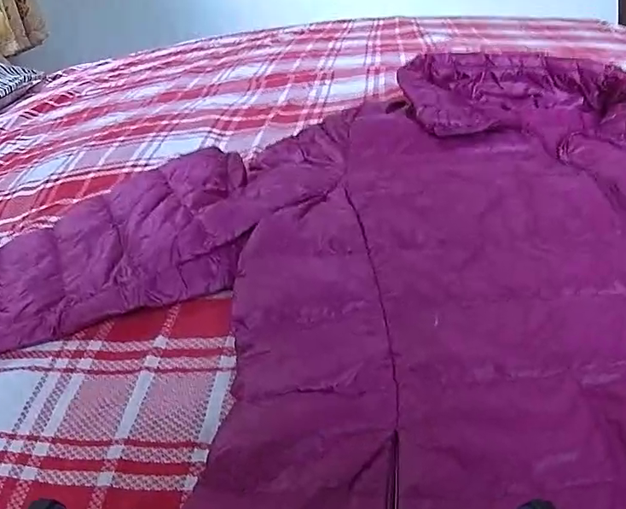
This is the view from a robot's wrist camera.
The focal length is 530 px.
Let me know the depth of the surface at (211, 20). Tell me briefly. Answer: Maybe 209.1 cm.
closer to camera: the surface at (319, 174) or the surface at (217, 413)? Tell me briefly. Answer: The surface at (217, 413), by the look of it.
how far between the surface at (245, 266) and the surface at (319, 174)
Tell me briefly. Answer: Roughly 10.9 cm.
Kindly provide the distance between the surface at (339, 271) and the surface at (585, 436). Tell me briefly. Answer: About 13.6 cm.
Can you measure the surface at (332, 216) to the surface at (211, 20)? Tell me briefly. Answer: Roughly 210.5 cm in a straight line.
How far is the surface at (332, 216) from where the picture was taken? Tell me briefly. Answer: I'd say 29.4 cm.
